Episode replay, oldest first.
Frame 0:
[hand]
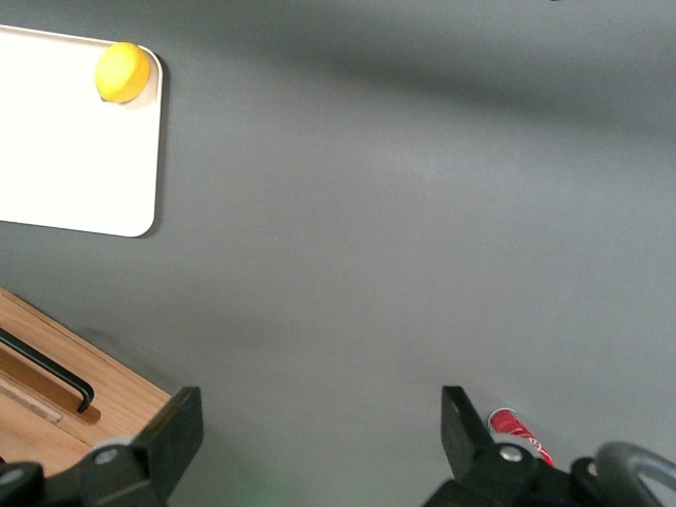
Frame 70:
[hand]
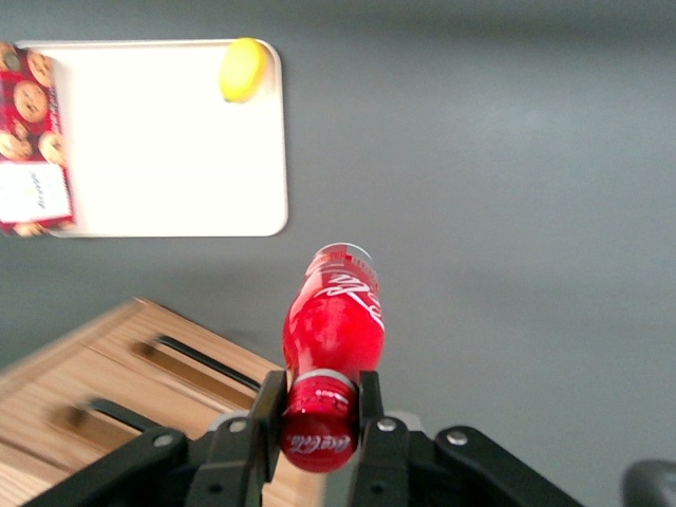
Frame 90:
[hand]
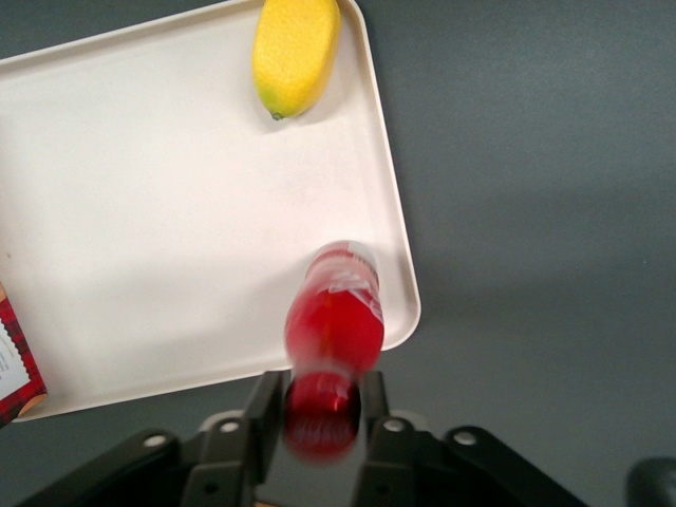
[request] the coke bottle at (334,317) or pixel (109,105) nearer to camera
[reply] That would be the coke bottle at (334,317).
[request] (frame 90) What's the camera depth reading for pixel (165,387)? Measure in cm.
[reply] 32.9 centimetres from the camera.
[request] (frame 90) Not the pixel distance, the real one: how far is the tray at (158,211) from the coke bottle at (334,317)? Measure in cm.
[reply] The distance is about 19.7 centimetres.
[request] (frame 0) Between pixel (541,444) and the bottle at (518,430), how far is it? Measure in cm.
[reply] That's roughly 12.0 centimetres.
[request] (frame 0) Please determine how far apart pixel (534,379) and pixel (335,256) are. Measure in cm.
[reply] About 38.6 centimetres, straight-line.
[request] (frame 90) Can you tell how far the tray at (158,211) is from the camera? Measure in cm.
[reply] The camera is 30.1 centimetres from the tray at (158,211).
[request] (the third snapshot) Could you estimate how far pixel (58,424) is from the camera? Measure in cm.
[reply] I'd say 33.7 centimetres.
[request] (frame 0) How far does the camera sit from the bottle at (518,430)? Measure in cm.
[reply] That's 60.4 centimetres.
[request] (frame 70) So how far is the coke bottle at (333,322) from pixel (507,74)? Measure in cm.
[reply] Roughly 52.1 centimetres in a straight line.
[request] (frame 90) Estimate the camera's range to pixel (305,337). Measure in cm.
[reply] 16.3 centimetres or so.
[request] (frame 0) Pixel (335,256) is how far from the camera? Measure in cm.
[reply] About 61.9 centimetres.
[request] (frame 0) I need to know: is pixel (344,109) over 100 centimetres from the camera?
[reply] no
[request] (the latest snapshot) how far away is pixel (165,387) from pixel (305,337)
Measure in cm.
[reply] Around 22.4 centimetres.
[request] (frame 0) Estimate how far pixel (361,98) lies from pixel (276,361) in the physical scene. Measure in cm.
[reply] The distance is about 41.9 centimetres.
